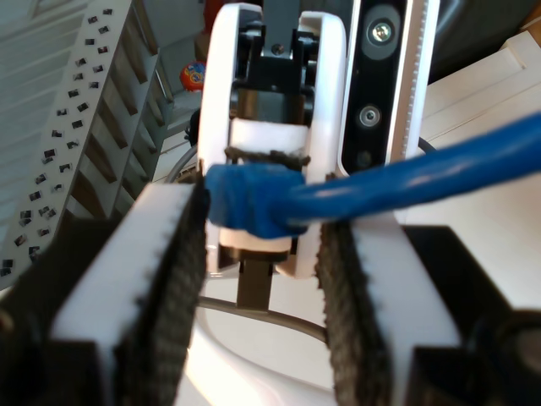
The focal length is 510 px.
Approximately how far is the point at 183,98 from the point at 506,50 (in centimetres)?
320.8

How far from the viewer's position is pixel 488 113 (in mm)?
1727

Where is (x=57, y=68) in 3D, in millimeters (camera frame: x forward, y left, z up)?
(3462, 1464, 883)

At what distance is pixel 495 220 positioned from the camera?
1500 mm

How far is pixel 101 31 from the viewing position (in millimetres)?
3434

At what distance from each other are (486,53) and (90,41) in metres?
2.579

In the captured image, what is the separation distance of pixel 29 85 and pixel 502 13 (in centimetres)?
294.9

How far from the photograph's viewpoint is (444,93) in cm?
173.8

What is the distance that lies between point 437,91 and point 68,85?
8.044 ft

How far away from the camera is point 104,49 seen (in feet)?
11.125

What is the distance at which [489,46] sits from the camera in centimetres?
178.6

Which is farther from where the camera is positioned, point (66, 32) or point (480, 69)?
point (66, 32)

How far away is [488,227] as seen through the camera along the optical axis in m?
1.488

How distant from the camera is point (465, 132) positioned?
1.690m

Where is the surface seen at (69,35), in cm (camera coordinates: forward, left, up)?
(355.3, 141.6, 113.8)

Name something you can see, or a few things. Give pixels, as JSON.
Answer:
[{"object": "cable", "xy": [405, 183]}]
